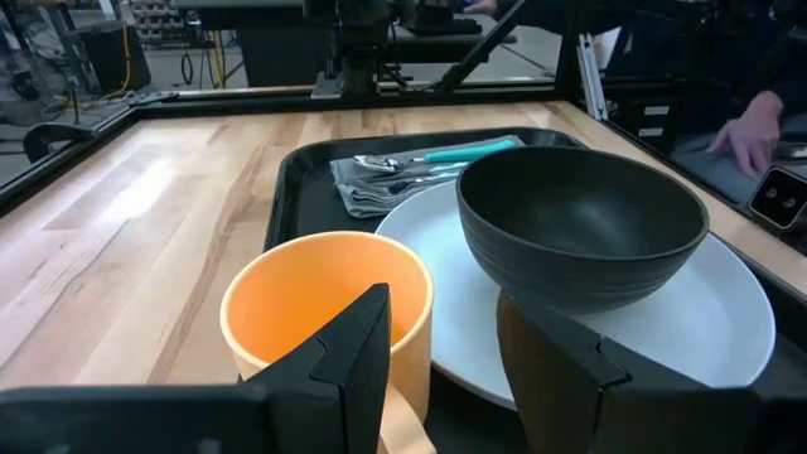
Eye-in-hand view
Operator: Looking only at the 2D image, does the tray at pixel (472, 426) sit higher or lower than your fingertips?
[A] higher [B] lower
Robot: [B] lower
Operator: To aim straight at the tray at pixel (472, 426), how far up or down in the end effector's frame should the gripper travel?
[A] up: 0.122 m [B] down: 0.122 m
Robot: [B] down: 0.122 m
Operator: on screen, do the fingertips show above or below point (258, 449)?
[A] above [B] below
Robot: [A] above
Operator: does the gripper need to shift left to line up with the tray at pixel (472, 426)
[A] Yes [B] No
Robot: [B] No
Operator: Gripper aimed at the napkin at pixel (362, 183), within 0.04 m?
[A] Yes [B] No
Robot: [B] No
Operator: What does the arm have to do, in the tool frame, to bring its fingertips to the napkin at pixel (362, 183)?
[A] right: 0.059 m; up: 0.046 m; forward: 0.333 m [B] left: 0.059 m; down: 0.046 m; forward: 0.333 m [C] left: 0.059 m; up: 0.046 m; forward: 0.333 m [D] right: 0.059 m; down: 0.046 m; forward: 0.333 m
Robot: [B] left: 0.059 m; down: 0.046 m; forward: 0.333 m
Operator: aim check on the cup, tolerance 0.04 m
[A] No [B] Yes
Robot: [A] No
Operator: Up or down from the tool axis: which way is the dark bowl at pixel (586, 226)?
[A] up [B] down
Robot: [B] down
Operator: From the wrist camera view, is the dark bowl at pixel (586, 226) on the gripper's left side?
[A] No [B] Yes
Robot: [A] No
